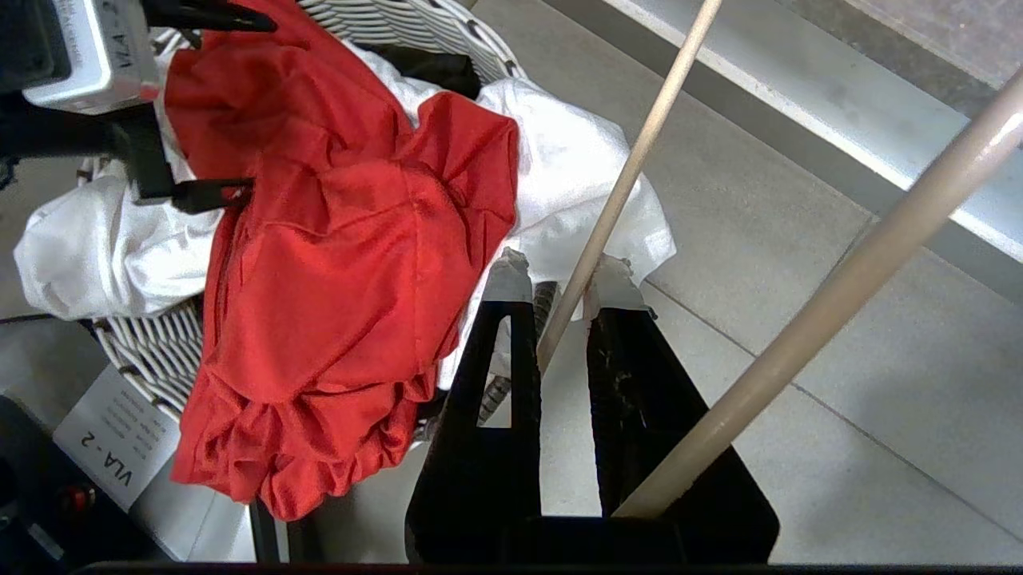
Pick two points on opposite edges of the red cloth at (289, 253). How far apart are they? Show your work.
True span ≈ 29.4 cm
Edges: (183, 482), (373, 76)
Span in the image = √((373 - 183)² + (482 - 76)²) = 448 px
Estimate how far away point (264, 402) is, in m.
0.289
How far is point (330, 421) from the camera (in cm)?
30.1
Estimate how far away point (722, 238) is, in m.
0.660
